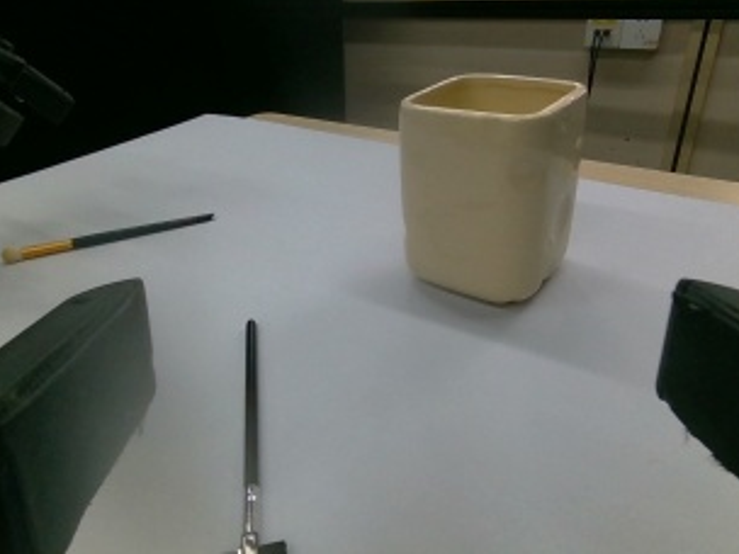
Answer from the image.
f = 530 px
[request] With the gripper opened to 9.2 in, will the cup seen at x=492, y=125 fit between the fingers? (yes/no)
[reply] yes
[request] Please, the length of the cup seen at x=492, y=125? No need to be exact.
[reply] roughly 5 in
